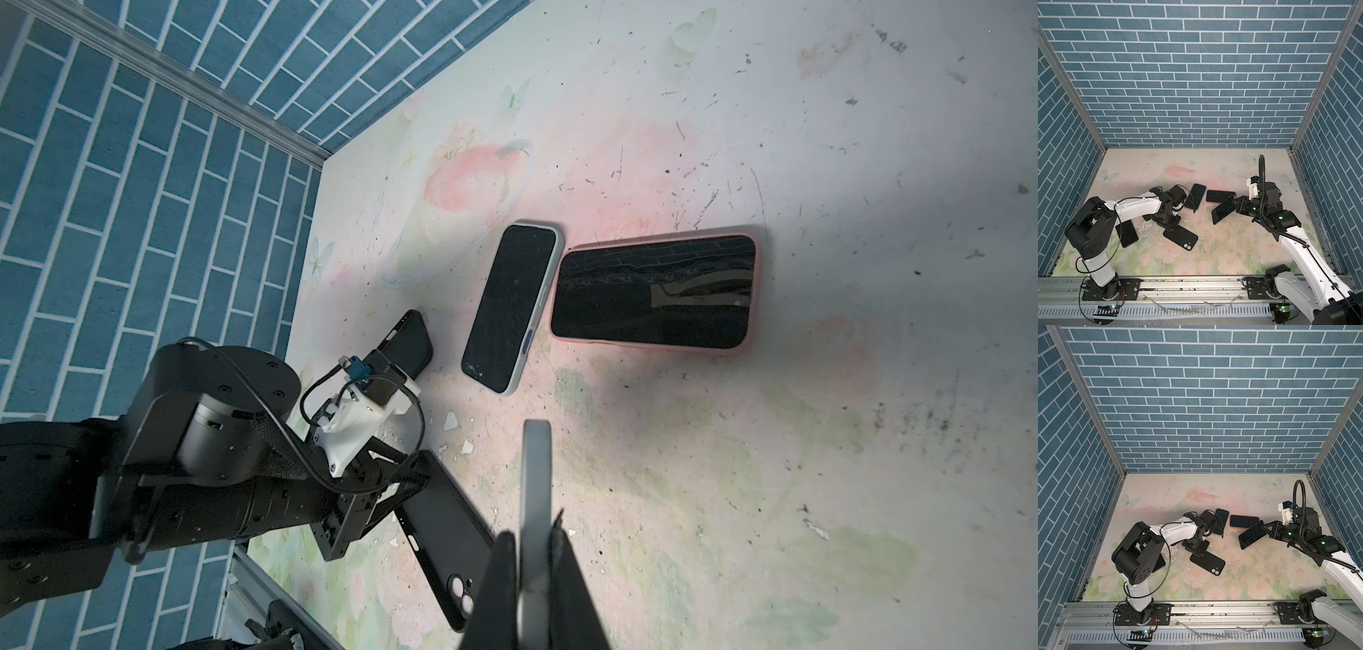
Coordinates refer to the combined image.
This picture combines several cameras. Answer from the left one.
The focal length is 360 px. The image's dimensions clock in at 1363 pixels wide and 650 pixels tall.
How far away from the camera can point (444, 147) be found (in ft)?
1.59

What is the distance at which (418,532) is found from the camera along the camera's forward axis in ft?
1.21

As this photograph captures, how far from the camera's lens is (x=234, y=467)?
20.4 cm

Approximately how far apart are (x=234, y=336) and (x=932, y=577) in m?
0.89

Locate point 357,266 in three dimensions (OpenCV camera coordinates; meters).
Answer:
(-0.267, -0.106, 0.572)

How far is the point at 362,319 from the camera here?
1.735 ft

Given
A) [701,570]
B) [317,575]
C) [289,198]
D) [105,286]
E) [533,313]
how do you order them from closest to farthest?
[701,570], [533,313], [317,575], [105,286], [289,198]

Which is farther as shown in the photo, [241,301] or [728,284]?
[241,301]

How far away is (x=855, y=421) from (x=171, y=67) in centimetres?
97.9

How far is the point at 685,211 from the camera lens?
26.8cm

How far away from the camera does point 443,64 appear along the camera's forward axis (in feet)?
1.84

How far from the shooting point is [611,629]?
0.24 meters

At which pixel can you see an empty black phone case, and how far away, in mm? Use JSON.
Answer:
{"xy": [449, 540], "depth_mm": 340}

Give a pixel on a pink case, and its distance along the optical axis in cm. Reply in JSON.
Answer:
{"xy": [655, 293], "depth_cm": 25.9}

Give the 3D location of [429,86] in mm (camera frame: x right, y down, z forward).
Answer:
(-144, -351, 540)

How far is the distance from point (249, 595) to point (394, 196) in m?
0.64

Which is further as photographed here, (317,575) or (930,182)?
(317,575)

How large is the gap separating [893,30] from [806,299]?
15.6 cm

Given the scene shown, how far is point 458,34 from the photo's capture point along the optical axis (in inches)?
20.35

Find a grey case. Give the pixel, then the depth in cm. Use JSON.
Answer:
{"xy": [514, 306], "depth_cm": 33.8}
